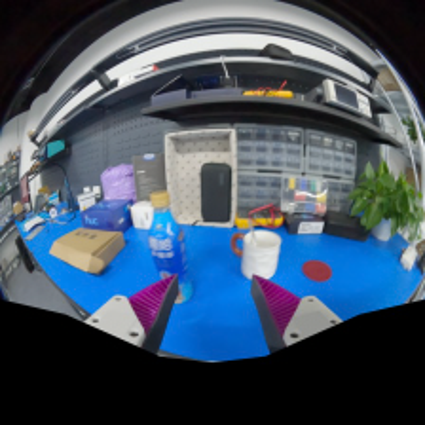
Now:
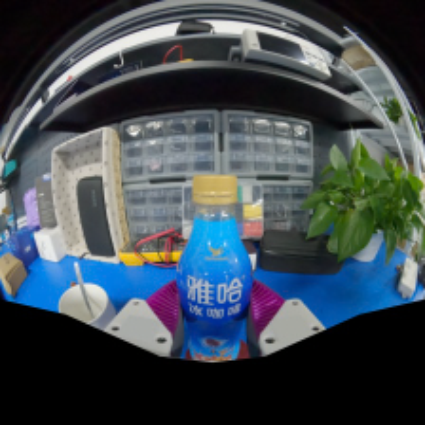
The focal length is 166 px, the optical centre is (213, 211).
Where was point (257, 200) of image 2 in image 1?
[323, 191]
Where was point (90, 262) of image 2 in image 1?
[202, 228]
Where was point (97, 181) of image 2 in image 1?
[225, 167]
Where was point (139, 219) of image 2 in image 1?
[244, 196]
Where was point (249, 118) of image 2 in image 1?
[321, 136]
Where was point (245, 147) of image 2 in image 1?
[318, 155]
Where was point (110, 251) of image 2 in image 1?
[226, 218]
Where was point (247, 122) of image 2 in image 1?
[320, 139]
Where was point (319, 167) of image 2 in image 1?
[358, 171]
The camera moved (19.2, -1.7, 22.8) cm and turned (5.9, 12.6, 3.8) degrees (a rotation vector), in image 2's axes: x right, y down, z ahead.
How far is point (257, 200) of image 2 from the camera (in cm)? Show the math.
Same point in image 1: (323, 191)
Lens distortion: too large to triangulate
Depth by eye: about 39.8 cm
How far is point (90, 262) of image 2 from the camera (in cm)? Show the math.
Same point in image 1: (202, 228)
Lens distortion: too large to triangulate
Depth by eye: about 35.3 cm
